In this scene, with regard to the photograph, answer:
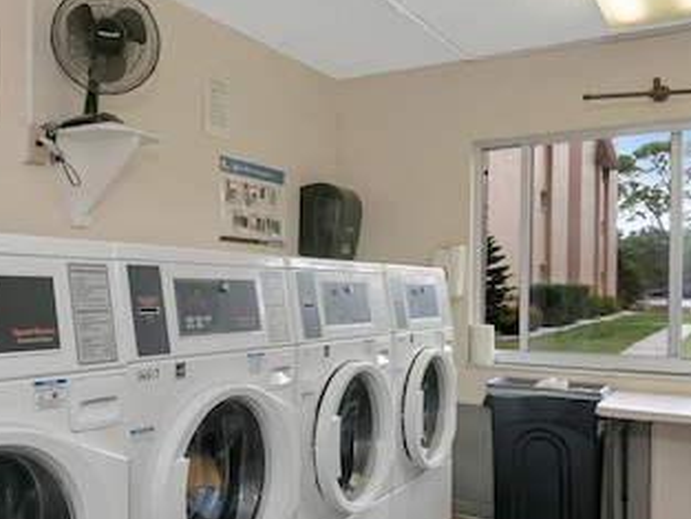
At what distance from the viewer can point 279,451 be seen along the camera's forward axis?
2.14 meters

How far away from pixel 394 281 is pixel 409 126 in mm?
1549

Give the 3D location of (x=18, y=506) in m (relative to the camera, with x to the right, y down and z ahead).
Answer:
(-0.68, 0.52, 1.43)

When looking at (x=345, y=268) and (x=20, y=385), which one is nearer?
(x=20, y=385)

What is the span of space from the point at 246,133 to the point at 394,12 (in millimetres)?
921

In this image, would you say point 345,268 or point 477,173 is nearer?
point 345,268

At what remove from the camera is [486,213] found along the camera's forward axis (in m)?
4.40

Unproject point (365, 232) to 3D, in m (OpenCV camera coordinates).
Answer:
(0.10, -0.16, 4.52)

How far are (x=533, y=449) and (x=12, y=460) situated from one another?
2924 mm

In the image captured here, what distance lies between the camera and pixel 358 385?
281 cm

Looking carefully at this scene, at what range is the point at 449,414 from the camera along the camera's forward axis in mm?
3514

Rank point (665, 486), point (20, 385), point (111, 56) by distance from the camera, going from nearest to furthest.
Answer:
point (20, 385) < point (111, 56) < point (665, 486)

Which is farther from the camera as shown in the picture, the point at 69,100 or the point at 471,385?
the point at 471,385

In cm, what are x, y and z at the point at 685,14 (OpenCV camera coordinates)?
(133, -97, 314)

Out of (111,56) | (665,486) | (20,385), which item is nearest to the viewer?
(20,385)

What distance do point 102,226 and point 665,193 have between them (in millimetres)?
2819

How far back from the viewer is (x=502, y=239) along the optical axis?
4.39 m

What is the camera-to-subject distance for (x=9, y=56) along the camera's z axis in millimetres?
2419

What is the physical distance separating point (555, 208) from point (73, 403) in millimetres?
3427

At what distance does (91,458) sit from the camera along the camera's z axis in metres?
1.44

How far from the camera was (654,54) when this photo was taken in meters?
3.86

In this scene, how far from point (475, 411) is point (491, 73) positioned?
74.1 inches

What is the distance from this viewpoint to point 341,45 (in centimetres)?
391
